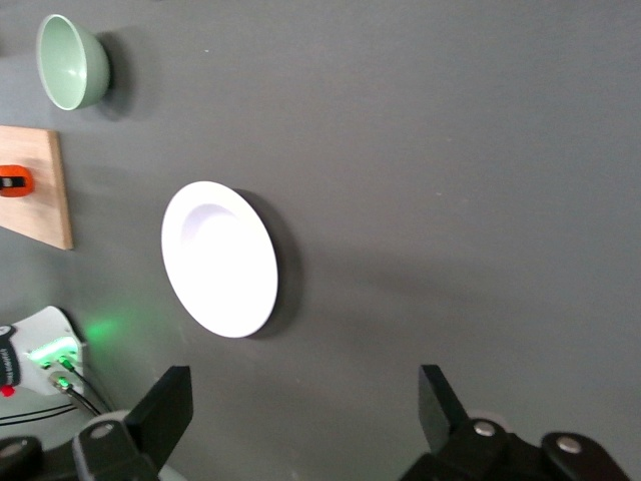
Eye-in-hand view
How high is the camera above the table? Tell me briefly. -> The camera is at 38.8cm.
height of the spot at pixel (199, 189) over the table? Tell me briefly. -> It's 3.4cm up.
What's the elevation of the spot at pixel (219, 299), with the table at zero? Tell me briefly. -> Its height is 1.9cm.
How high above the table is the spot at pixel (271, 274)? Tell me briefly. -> Its height is 3.5cm.
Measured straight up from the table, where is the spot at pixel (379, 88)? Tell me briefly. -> Its height is 0.0cm.
